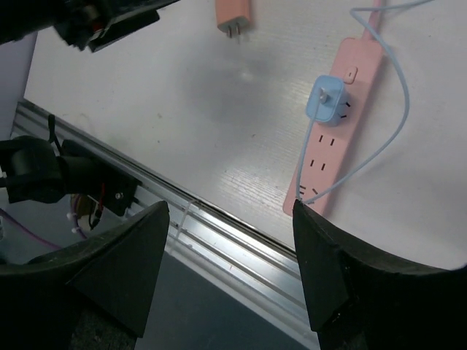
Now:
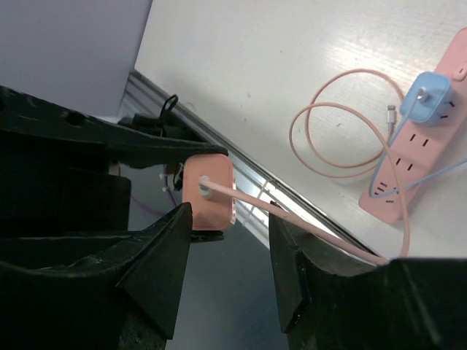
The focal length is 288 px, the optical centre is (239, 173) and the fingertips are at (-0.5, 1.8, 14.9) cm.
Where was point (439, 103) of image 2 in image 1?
[338, 103]
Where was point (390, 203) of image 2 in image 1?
[311, 204]
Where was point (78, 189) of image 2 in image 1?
out of view
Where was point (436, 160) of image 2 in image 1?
[344, 157]
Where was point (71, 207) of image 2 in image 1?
out of view
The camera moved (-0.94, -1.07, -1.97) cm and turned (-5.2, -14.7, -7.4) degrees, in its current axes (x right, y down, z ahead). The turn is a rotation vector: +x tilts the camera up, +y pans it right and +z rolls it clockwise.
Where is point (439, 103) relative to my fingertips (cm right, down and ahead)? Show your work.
Same point in image 1: (338, 103)
Lens distortion: small
Without the rotation = (338, 103) rotated by (5.2, 14.7, 7.4) degrees = (447, 83)
Shift in y = 83 − 103 = -20 px
Pixels from centre = 83 − 173 = -90 px
Depth = (focal length × move down − pixels from centre × move ahead) / shift = (288 × (-1.07) − (-90) × (-1.97)) / (-20) = (-308.16 − 177.3) / (-20) = -485.46 / (-20) = 24.3 cm
Right of the camera ≈ 17.2 cm
Down from the camera ≈ -6.0 cm
Offset = (right, down, depth) − fingertips = (17.2, -6.0, 24.3) − (-0.5, 1.8, 14.9) = (17.7, -7.8, 9.4) cm
Would the fingertips close on that exact spot? no
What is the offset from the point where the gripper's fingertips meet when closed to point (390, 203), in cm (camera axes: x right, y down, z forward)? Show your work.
Same point in image 1: (311, 204)
Lens distortion: small
Without the rotation = (311, 204) rotated by (5.2, 14.7, 7.4) degrees = (392, 194)
Shift in y = 194 − 203 = -9 px, too small to triangulate
Estimated depth ≈ 30.6 cm
Right of the camera ≈ 16.2 cm
Down from the camera ≈ 3.2 cm
Offset = (right, down, depth) − fingertips = (16.2, 3.2, 30.6) − (-0.5, 1.8, 14.9) = (16.7, 1.4, 15.7) cm
Would the fingertips close on that exact spot? no
